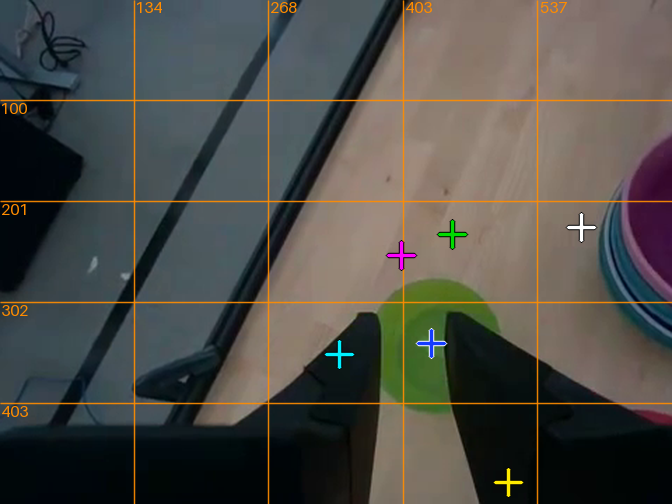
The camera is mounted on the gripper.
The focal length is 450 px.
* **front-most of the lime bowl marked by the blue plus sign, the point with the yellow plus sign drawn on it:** The point with the yellow plus sign drawn on it.
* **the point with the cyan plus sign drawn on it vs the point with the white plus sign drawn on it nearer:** The point with the cyan plus sign drawn on it.
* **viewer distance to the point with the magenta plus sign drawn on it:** 19.2 inches.
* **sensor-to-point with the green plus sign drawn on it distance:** 18.6 inches.
